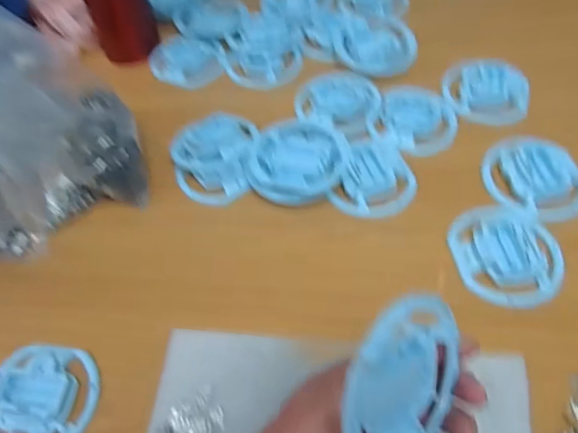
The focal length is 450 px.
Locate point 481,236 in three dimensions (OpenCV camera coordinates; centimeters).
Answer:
(18.8, 2.0, 45.1)

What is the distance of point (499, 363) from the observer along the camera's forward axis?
0.381m

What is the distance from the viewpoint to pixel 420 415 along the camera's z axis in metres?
0.272

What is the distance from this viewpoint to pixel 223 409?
366 mm

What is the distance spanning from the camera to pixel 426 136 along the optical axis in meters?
0.538

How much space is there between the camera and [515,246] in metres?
0.446

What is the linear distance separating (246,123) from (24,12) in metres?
0.412

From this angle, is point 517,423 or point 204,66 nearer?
point 517,423

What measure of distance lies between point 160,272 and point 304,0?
463 millimetres

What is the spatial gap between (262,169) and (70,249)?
9.55 inches

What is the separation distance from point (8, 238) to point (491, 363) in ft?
1.625

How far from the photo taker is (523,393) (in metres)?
0.370

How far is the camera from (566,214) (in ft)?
1.615

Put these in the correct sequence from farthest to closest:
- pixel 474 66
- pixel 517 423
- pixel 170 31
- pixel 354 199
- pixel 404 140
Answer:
1. pixel 170 31
2. pixel 474 66
3. pixel 404 140
4. pixel 354 199
5. pixel 517 423

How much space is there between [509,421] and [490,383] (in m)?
0.030

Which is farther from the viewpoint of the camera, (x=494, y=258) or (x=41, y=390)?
(x=494, y=258)

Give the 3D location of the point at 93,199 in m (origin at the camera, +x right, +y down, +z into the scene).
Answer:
(-0.227, -0.020, 0.508)

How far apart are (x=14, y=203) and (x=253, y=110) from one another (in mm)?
422

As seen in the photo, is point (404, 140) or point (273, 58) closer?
point (404, 140)

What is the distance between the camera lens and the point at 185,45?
0.655 meters

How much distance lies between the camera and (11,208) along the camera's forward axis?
1.500 feet

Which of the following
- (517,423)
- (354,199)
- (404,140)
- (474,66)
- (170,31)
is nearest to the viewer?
(517,423)

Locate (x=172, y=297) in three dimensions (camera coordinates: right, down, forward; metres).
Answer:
(-0.149, 0.104, 0.556)
